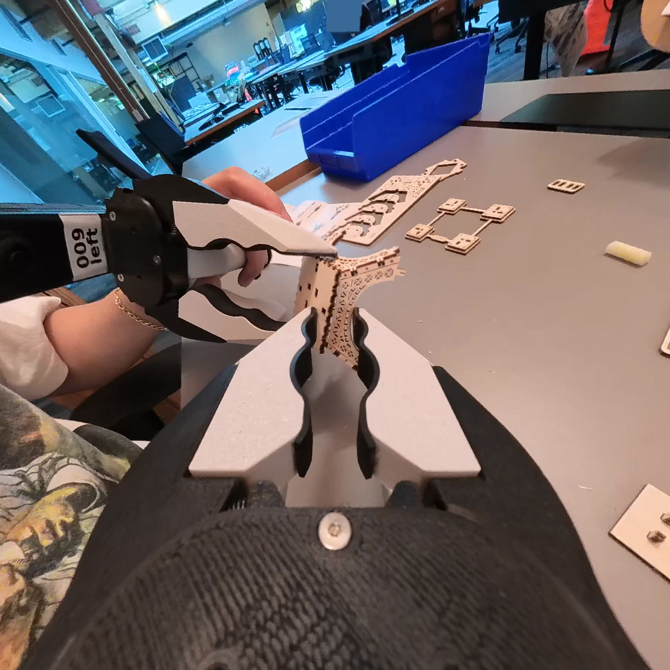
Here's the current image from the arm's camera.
range the surface at (625, 514) to the longer cut-out sheet located at (391, 203) (cm) ... 39.8
viewer distance to the longer cut-out sheet located at (391, 203) (cm) ... 41.2
straight-line distance the surface at (459, 401) to the surface at (572, 219) (cm) ... 29.6
the surface at (459, 401) distance from lens (cm) ... 8.0
range the surface at (487, 257) to the surface at (558, 75) (cm) ... 266.4
range the surface at (503, 226) to the surface at (547, 355) (cm) ... 16.7
sensor-to-surface at (625, 514) distance (cm) ... 13.2
the surface at (558, 75) camera distance (cm) ... 187.6
